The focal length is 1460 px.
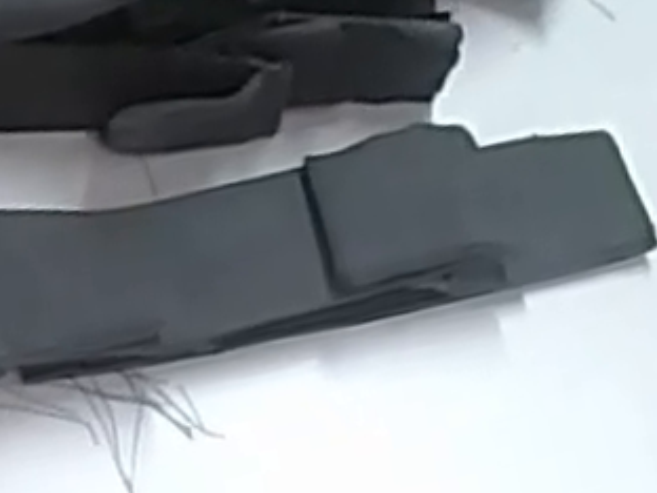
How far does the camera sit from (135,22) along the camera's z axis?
38.3 cm

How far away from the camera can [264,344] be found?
1.356 ft

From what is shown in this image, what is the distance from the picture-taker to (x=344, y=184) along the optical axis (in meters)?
0.410

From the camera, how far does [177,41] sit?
0.396m

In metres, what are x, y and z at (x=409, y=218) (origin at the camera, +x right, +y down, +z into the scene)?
(0.022, -0.008, 0.406)

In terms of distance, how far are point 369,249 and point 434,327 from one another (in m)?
0.039

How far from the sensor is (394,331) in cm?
42.3

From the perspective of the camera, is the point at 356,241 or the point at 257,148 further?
the point at 257,148

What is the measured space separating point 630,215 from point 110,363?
15.7 cm

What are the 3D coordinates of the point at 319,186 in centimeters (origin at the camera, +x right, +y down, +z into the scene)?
(-0.3, -1.7, 41.0)

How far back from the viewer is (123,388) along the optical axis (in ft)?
1.306

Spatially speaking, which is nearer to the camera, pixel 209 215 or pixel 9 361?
pixel 9 361

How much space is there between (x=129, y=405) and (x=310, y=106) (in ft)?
0.360

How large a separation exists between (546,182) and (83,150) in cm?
13.8

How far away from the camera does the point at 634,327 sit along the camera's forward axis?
432 mm

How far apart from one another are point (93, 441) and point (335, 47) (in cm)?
12.9

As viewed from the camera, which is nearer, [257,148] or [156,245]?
[156,245]

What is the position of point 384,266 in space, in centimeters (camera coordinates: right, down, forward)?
(1.5, 0.5, 39.9)

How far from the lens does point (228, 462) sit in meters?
0.394

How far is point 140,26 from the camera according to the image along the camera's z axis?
0.385 metres

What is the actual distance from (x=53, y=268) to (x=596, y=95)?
186 mm
